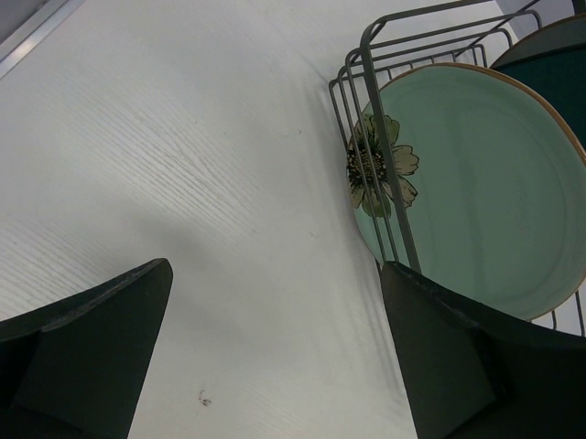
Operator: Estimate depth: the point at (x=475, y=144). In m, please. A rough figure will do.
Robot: Maybe 0.24 metres.
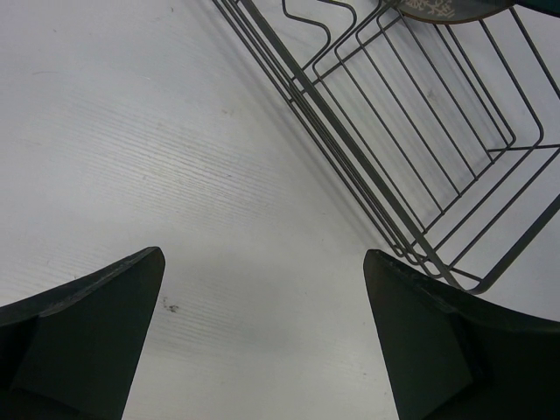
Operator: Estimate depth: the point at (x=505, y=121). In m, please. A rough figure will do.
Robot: Maybe 0.40 metres.
